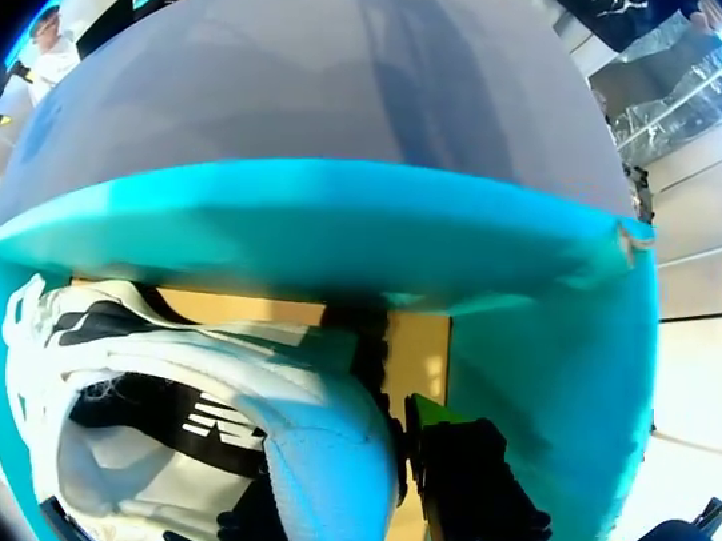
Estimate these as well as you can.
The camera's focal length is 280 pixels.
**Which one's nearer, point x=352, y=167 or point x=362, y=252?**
point x=352, y=167

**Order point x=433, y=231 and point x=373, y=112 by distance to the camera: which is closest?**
point x=433, y=231

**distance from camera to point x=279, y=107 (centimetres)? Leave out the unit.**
20.7

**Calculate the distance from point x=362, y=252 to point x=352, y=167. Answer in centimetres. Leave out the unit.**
2.6

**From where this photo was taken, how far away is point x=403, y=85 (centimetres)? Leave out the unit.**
21.4

